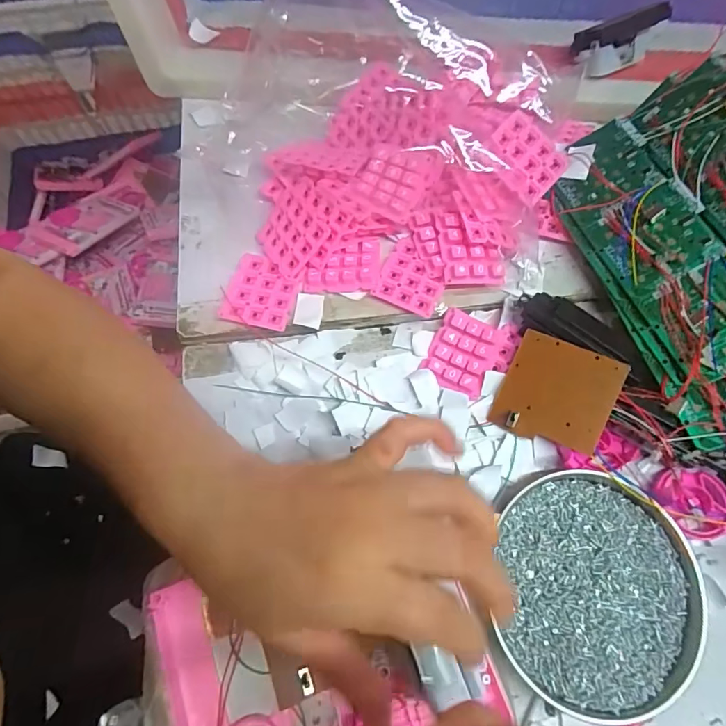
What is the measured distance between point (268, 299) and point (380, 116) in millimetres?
185

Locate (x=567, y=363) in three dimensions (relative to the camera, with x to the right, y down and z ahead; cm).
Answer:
(14.7, 0.0, 33.1)

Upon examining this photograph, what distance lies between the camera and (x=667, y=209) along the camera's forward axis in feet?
1.111

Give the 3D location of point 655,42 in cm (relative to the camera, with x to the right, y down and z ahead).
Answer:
(28.0, -30.7, 43.3)

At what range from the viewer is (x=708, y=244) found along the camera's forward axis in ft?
1.051

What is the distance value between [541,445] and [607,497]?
0.177ft

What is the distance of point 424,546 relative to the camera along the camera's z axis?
18.9 cm

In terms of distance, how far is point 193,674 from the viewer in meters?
0.268

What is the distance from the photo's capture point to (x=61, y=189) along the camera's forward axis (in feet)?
3.634

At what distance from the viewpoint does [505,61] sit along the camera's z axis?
390mm

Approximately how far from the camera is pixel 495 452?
0.333m

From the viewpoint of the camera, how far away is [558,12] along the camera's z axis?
1.513 ft

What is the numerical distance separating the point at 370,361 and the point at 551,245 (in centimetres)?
18.3

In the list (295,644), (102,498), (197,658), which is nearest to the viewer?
(295,644)

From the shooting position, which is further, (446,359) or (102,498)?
(102,498)

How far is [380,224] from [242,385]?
0.166m

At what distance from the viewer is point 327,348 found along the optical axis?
367 mm

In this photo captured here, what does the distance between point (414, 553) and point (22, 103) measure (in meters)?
1.300

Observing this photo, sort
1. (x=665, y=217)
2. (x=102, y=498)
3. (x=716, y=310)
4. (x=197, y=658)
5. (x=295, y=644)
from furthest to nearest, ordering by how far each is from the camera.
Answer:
(x=102, y=498) > (x=665, y=217) > (x=716, y=310) > (x=197, y=658) > (x=295, y=644)

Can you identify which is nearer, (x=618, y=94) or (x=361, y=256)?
(x=361, y=256)

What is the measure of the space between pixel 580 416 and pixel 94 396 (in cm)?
29.8

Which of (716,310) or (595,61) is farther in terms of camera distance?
(595,61)

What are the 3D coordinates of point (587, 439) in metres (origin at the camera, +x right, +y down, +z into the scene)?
(0.154, 0.053, 0.316)
